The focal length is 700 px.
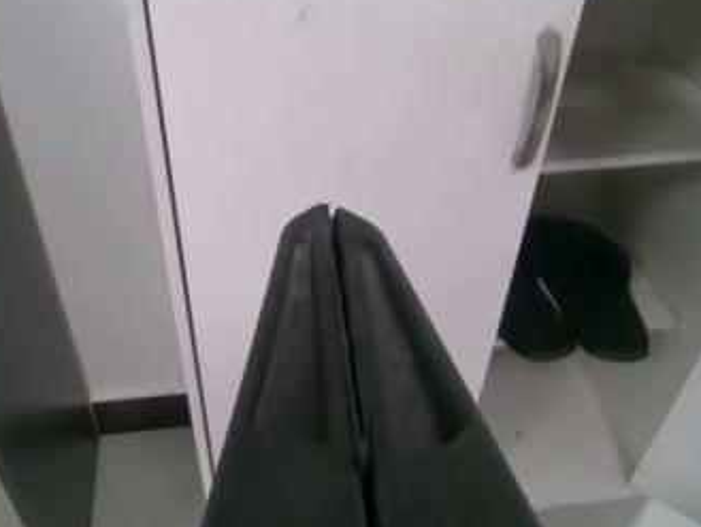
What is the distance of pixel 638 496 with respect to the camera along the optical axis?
851 millimetres

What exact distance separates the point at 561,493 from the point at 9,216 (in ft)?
2.268

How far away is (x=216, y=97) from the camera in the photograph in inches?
16.67

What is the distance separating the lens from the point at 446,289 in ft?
1.849

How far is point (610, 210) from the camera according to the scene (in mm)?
870

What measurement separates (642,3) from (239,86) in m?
0.510

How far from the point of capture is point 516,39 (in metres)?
0.441

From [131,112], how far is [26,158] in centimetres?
13.0

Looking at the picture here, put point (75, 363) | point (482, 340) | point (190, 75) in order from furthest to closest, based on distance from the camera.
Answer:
point (75, 363) → point (482, 340) → point (190, 75)

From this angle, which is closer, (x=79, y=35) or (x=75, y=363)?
(x=79, y=35)

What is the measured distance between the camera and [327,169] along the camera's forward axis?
0.473 metres

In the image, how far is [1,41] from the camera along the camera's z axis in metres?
0.635

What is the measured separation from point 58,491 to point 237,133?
1.813 feet

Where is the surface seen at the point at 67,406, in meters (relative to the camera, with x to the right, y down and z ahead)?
(-0.360, 0.182, 0.850)

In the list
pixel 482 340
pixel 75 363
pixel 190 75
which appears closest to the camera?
pixel 190 75

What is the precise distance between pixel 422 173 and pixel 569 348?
30.9 cm

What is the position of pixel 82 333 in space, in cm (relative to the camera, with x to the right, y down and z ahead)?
(-35.8, 9.4, 89.4)

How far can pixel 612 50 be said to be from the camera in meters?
0.756

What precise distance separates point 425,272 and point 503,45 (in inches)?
7.08

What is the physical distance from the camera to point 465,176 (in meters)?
0.499

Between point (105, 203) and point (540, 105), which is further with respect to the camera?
point (105, 203)

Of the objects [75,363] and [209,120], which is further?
[75,363]

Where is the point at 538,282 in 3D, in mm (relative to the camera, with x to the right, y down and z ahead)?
(196, 20, 759)
